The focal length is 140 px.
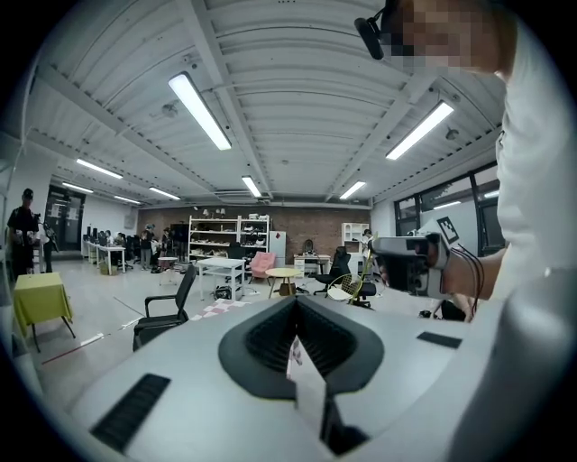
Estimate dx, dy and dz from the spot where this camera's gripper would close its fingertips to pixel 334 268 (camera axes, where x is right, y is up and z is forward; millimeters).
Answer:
(924, -743, 2671)

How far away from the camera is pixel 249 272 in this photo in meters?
4.04

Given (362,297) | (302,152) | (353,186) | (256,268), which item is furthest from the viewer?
(256,268)

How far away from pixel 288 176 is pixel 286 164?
0.58 metres

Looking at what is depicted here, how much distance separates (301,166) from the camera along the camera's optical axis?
2.92 m

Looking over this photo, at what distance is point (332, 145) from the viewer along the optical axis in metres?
2.13

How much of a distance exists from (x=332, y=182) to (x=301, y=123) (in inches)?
89.74

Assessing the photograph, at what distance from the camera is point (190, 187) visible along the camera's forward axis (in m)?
3.80

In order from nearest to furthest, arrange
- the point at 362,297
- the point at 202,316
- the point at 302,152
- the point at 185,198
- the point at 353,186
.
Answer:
1. the point at 202,316
2. the point at 362,297
3. the point at 302,152
4. the point at 353,186
5. the point at 185,198

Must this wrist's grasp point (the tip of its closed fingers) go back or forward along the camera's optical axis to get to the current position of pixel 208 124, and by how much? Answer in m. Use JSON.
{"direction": "forward", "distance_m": 1.099}

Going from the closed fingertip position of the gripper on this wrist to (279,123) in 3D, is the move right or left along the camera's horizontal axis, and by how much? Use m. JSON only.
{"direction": "left", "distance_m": 0.183}

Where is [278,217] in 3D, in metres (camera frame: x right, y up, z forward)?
(-0.470, 0.511, 4.901)

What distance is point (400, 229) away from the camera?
3.75 meters

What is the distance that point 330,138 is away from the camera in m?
1.95

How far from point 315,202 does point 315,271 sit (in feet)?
8.06

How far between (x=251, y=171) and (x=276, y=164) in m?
0.73

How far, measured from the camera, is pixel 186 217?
4.61 m

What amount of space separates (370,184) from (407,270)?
166.44 inches

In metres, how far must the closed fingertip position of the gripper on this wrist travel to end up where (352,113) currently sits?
2.20

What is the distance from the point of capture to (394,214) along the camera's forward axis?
12.778ft

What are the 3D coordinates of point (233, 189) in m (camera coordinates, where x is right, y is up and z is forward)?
(-1.979, 1.437, 4.343)

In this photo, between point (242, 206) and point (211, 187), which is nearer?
point (211, 187)

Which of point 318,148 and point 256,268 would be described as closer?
point 318,148

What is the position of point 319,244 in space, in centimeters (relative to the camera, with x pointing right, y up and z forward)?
(102.3, -50.0, 483.0)

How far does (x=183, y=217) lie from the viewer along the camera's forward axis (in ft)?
15.10

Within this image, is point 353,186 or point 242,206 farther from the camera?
point 242,206

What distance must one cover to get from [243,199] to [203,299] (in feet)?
11.29
